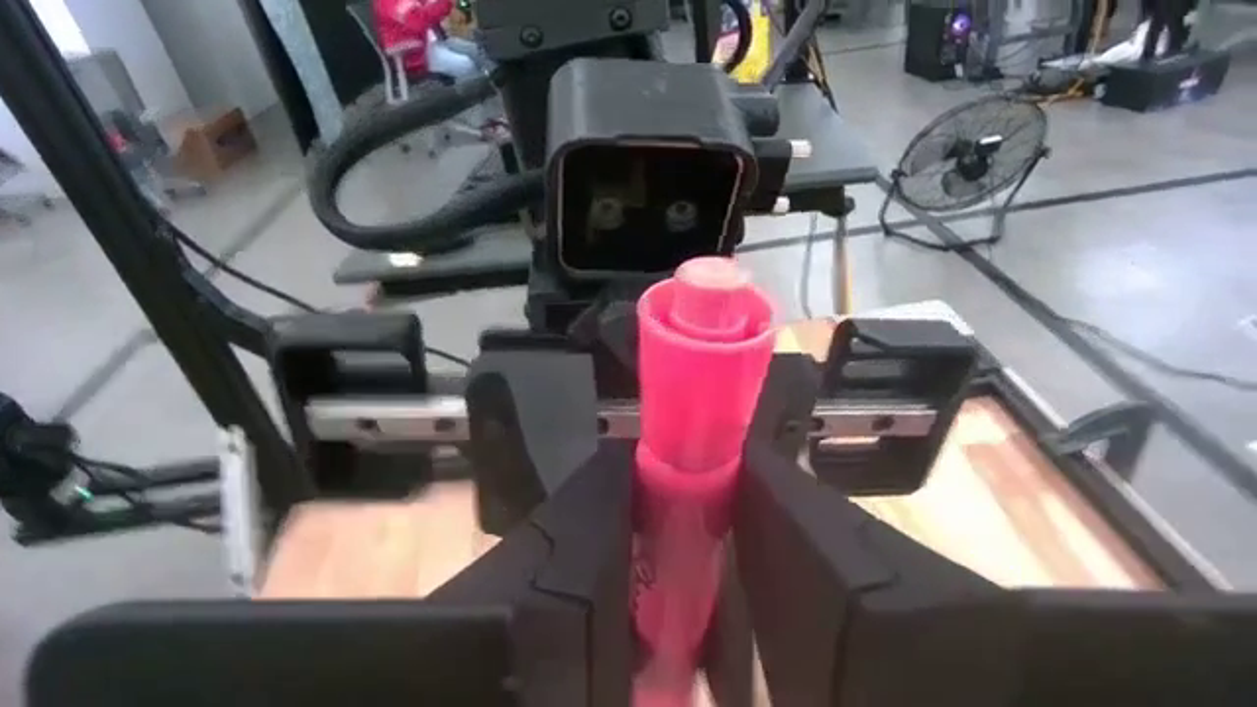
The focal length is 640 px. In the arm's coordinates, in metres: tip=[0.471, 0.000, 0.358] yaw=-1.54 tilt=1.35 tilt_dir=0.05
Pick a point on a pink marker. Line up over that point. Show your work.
Pink marker: at (704, 313)
Going straight down, the gripper lands at: (683, 465)
Gap right in the image ≈ 0.005 m
Gap up in the image ≈ -0.006 m (measured parallel to the ground, though from here the point appears above the landing spot)
Image right, in the arm's axes = (cos(yaw), sin(yaw)) = (cos(-1.54), sin(-1.54)) = (0.031, -1.000)
Image up, in the arm's axes = (-sin(yaw), cos(yaw)) = (1.000, 0.031)
Move = gap right × image right + gap up × image up = 0.005 × (0.031, -1.000) + (-0.006) × (1.000, 0.031) = (-0.006, -0.005) m
Goal = tip + move = (0.471, 0.000) + (-0.006, -0.005) = (0.465, -0.005) m
Distance to move = √((-0.006)² + (-0.005)²) = 0.008 m
Already lined up (within 0.02 m)? 0.008 < 0.02, so yes
